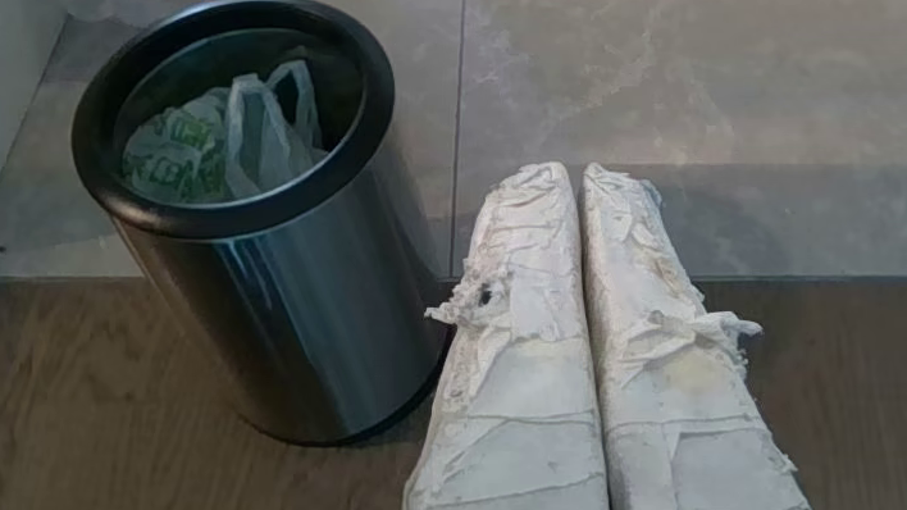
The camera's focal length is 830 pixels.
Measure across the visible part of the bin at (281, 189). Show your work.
Real size ≈ 37.4 cm
Opposite edges: (168, 20), (421, 396)
Size in the image = √((421 − 168)² + (396 − 20)²) = 453 px
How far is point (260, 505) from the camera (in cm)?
71.9
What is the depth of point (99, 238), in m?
0.877
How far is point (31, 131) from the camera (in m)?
0.958
